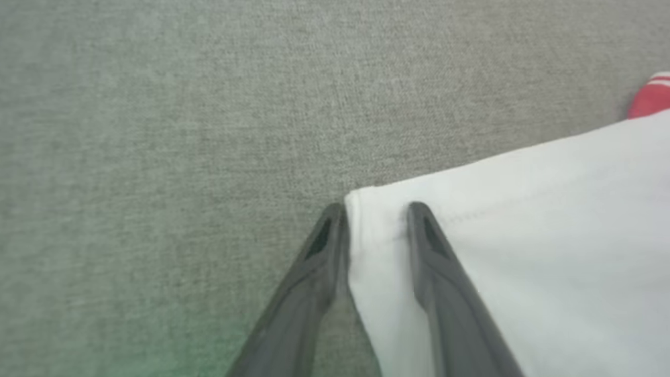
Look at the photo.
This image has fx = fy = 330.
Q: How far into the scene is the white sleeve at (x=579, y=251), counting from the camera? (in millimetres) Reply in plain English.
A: The estimated depth of the white sleeve at (x=579, y=251) from the camera is 93 mm.
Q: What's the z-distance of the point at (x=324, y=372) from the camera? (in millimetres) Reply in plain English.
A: Measured from the camera, the point at (x=324, y=372) is 80 mm away.
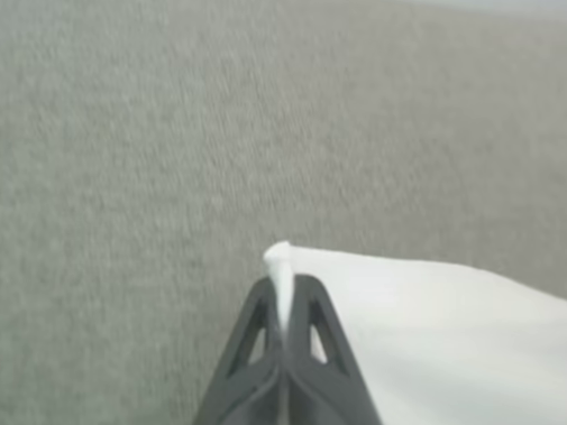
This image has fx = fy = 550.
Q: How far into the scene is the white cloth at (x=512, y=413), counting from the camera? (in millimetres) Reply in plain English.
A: The estimated depth of the white cloth at (x=512, y=413) from the camera is 126 mm.
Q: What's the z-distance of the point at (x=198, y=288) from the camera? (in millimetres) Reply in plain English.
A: Measured from the camera, the point at (x=198, y=288) is 134 mm away.
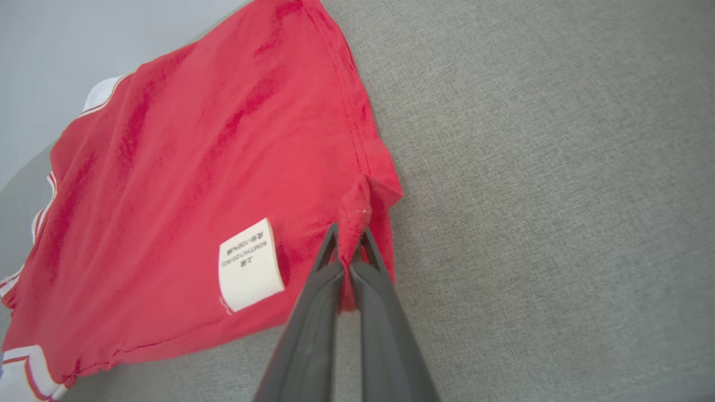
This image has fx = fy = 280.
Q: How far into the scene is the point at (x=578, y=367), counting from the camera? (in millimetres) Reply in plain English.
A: The estimated depth of the point at (x=578, y=367) from the camera is 126 mm.
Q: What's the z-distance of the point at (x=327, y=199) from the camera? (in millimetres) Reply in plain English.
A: Measured from the camera, the point at (x=327, y=199) is 165 mm away.
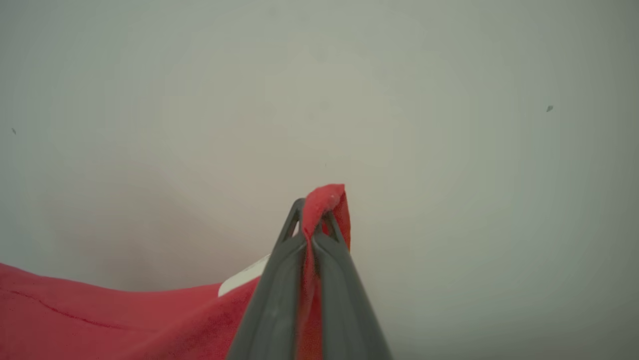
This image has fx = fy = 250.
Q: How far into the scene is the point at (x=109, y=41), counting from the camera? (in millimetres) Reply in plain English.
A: The estimated depth of the point at (x=109, y=41) from the camera is 228 mm.
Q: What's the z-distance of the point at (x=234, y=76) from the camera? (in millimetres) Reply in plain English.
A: Measured from the camera, the point at (x=234, y=76) is 229 mm away.
